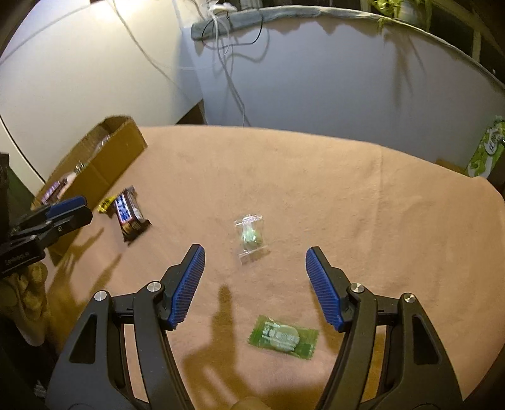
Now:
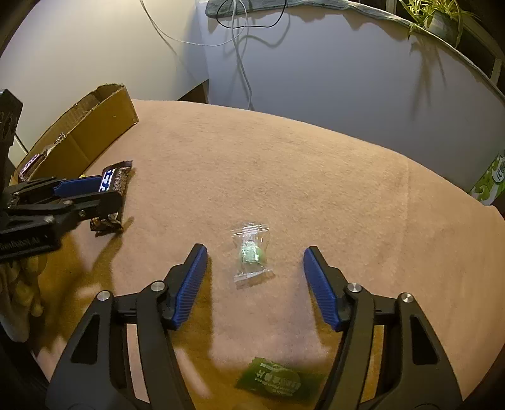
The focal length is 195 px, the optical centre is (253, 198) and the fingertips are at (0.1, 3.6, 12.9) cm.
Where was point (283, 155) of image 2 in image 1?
[270, 161]
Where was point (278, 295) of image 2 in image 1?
[273, 267]
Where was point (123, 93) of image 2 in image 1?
[132, 124]
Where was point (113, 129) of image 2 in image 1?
[126, 155]
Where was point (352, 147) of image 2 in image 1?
[328, 146]
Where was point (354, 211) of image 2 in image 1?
[331, 197]
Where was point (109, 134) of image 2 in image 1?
[123, 160]
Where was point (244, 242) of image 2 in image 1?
[244, 228]
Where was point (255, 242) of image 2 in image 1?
[252, 227]
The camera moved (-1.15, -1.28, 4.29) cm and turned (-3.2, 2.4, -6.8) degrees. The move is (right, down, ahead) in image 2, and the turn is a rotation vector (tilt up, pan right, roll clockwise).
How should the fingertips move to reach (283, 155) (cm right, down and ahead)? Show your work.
Same point in image 1: (270, 161)
Lens distortion: small
With the camera's turn undone = (270, 161) rotated by (3.2, -2.4, 6.8) degrees = (267, 152)
Disparity in x = 267 − 283 = -16 px
Pixels from centre = 267 − 253 = 14 px
Depth = (focal length × move right − pixels from centre × move ahead) ÷ disparity = (195 × (-1.15) − 14 × 4.29) ÷ (-16) = (-224.25 − 60.06) ÷ (-16) = -284.31 ÷ (-16) = 17.8 cm
Right of the camera ≈ 2.8 cm
Down from the camera ≈ -4.1 cm
Offset = (right, down, depth) − fingertips = (2.8, -4.1, 17.8) − (0.1, 3.6, 12.9) = (2.7, -7.7, 4.9) cm
Would closing now pinch that exact spot? no
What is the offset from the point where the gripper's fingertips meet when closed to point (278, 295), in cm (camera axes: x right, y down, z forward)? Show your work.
Same point in image 1: (273, 267)
Lens distortion: too large to triangulate
Depth ≈ 10.9 cm
Right of the camera ≈ 1.5 cm
Down from the camera ≈ 6.0 cm
Offset = (right, down, depth) − fingertips = (1.5, 6.0, 10.9) − (0.1, 3.6, 12.9) = (1.4, 2.4, -2.0) cm
Would closing now pinch that exact spot? maybe
